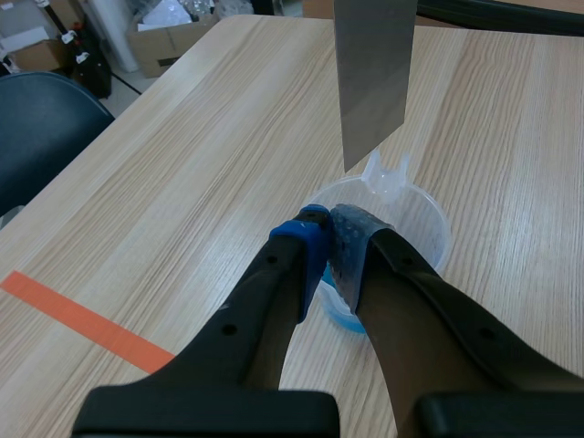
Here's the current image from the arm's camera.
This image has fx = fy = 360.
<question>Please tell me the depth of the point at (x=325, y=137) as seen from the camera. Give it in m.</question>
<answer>0.403 m.</answer>
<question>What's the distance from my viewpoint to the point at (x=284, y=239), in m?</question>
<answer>0.104 m.</answer>
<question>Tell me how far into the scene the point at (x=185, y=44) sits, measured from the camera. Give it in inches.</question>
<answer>67.3 in.</answer>
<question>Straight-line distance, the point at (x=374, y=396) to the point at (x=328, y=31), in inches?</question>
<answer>20.0 in.</answer>
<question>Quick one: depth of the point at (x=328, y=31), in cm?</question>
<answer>54.0 cm.</answer>
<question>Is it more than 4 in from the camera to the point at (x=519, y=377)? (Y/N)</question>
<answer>N.</answer>
